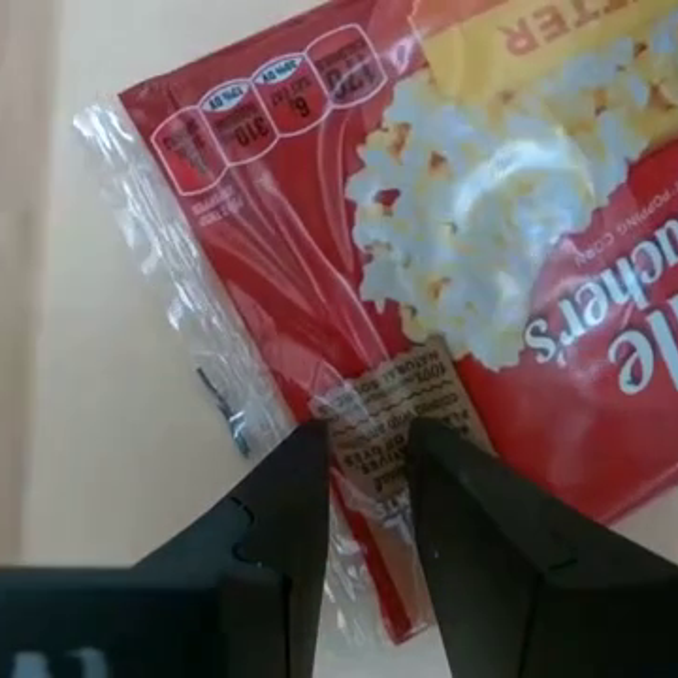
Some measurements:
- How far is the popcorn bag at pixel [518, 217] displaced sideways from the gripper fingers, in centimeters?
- right: 3 cm
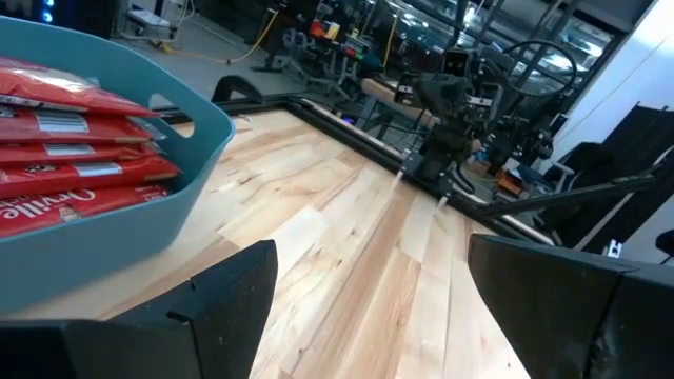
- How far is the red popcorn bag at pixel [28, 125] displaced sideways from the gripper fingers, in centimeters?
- left: 21 cm
